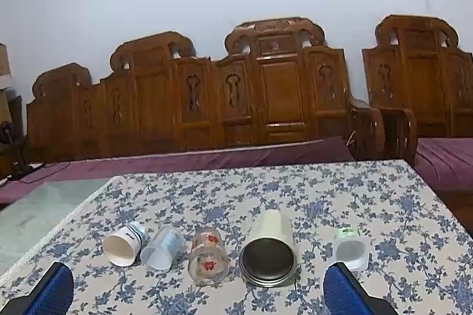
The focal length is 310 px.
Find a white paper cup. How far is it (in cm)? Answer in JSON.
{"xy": [120, 246], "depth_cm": 57.3}
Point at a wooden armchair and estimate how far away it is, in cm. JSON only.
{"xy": [424, 135], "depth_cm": 128.0}
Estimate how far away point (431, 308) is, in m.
0.326
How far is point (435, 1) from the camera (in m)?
1.094
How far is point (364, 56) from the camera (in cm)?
133.9
